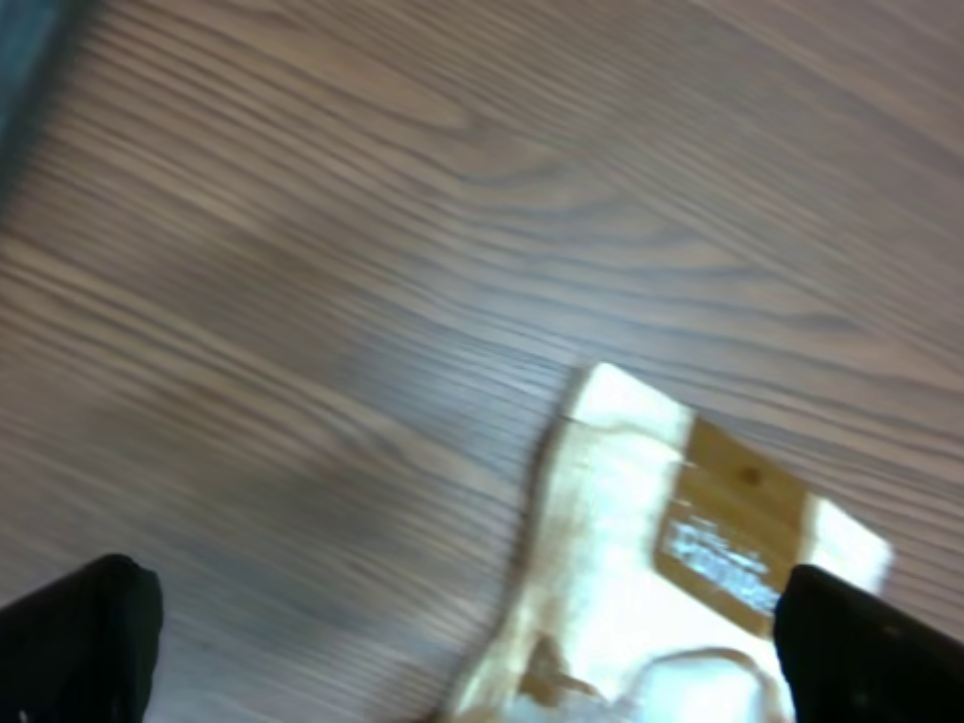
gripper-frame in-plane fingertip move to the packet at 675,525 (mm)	right by 78, then down by 84
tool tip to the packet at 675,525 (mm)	162
